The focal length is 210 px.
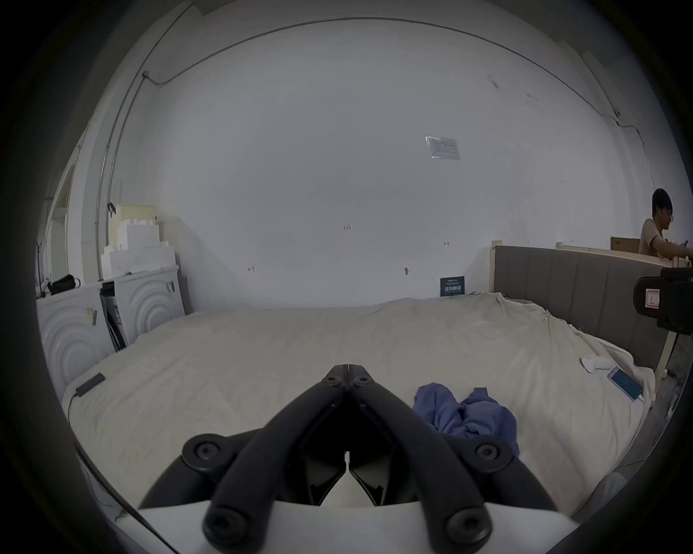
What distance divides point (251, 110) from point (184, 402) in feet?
5.588

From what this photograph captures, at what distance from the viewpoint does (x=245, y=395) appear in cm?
42.5

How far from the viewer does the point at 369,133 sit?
3.504ft

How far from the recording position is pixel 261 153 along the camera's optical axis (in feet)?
3.635

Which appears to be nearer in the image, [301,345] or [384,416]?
[384,416]

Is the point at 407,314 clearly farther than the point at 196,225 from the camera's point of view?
No

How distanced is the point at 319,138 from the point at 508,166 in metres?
1.353

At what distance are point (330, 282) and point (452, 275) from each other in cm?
76.3

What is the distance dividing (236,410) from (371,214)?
111.5 cm

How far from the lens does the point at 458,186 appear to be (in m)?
1.096

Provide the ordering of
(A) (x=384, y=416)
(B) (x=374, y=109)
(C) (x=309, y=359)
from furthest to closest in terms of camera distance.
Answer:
(B) (x=374, y=109)
(C) (x=309, y=359)
(A) (x=384, y=416)

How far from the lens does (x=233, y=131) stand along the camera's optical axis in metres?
1.076

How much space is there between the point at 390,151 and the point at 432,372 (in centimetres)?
119.3

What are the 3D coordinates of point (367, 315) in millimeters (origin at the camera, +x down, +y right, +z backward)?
(181, 98, -981)

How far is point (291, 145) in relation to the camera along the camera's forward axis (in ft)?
3.596

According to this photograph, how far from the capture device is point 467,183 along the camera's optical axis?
1.089 m

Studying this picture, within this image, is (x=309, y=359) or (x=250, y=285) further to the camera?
(x=250, y=285)

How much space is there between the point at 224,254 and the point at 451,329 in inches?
54.57

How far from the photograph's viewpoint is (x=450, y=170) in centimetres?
108.1

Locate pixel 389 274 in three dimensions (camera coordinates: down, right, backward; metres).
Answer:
(-0.019, 0.251, -1.203)

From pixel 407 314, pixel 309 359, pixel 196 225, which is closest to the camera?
pixel 309 359

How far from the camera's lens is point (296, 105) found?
1.038 meters

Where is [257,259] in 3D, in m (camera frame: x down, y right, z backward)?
(-0.119, -0.567, -1.221)
